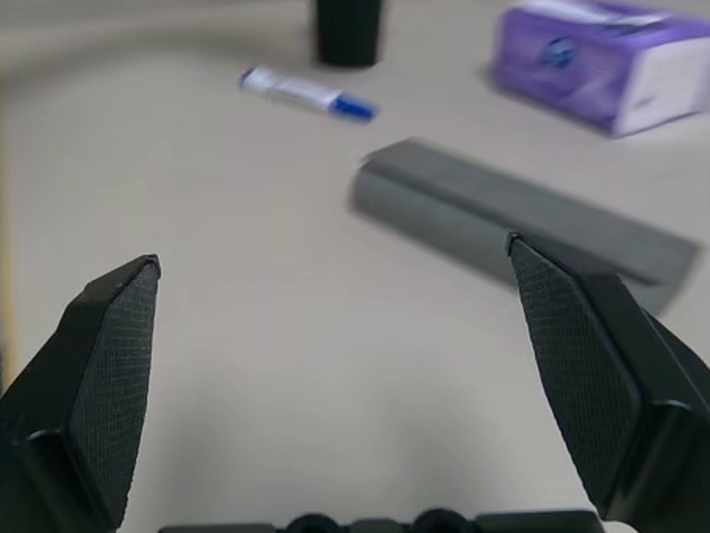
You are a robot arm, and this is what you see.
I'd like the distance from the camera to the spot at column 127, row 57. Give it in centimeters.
56.4 cm.

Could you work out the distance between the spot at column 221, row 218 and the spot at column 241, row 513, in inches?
7.0 in.

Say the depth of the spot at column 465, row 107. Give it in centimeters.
47.8 cm.

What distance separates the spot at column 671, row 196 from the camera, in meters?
0.372 m.

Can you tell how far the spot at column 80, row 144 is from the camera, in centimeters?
40.0 cm.

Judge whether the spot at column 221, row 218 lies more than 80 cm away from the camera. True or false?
False.

